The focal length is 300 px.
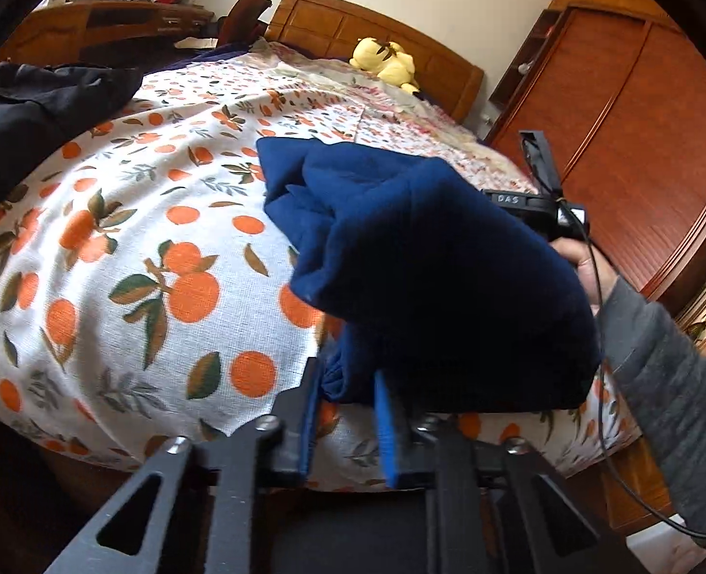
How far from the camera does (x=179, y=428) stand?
108 mm

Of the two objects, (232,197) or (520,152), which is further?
(520,152)

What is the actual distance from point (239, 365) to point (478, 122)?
2372 millimetres

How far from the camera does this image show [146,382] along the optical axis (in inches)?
4.03

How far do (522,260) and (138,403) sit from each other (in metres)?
0.160

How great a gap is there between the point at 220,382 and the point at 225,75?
2.399ft

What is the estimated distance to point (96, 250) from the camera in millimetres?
111

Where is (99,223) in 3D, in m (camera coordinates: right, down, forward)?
(-0.145, -0.038, 0.122)

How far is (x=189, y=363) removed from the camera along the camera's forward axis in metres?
0.112

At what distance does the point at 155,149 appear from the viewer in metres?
0.193

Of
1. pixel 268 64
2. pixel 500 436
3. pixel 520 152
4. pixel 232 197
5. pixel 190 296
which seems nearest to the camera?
pixel 190 296

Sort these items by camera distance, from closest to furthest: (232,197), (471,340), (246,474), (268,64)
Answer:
(246,474)
(471,340)
(232,197)
(268,64)

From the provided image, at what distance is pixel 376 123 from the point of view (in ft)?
2.144

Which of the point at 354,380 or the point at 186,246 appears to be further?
the point at 186,246

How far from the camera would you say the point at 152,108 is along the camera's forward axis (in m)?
0.289

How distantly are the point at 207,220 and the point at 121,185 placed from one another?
7.7 cm

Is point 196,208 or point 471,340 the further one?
point 196,208

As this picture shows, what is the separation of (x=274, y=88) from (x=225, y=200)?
519 mm

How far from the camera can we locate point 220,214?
168mm

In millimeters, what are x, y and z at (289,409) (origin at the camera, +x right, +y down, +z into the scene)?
(-20, 38, 87)

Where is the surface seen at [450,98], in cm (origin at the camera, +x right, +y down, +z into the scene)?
(66.5, -128.8, 165.9)

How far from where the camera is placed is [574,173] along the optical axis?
0.989 meters

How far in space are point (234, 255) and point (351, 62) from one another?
173.4 centimetres
